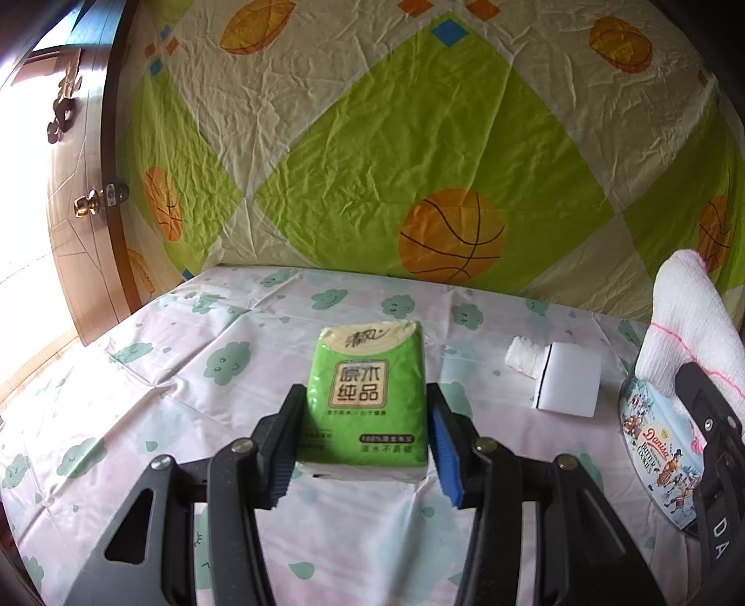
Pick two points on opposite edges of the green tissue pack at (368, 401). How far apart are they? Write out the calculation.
True size ≈ 4.5 cm
Edge pixels: (307, 401), (425, 401)
Apparent size = 425 - 307 = 118 px
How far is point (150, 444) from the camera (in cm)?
16.5
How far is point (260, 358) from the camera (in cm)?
27.2
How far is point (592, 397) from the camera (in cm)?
17.4
